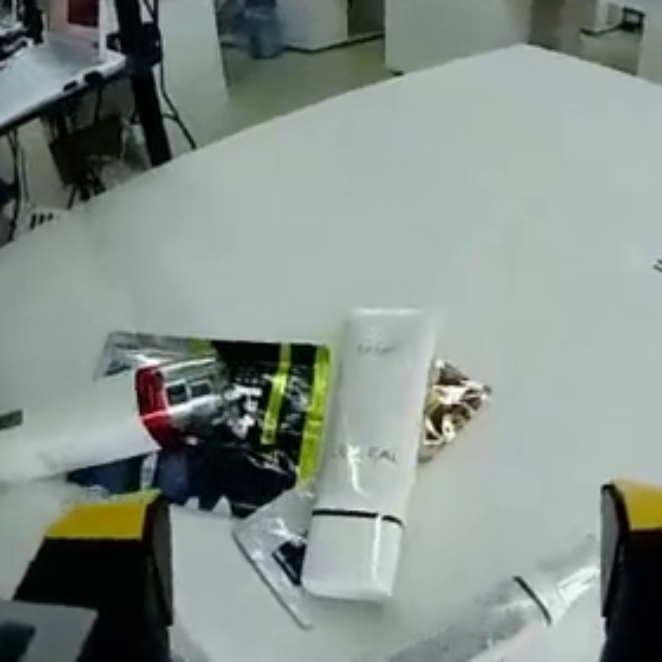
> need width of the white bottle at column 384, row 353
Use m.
0.043 m
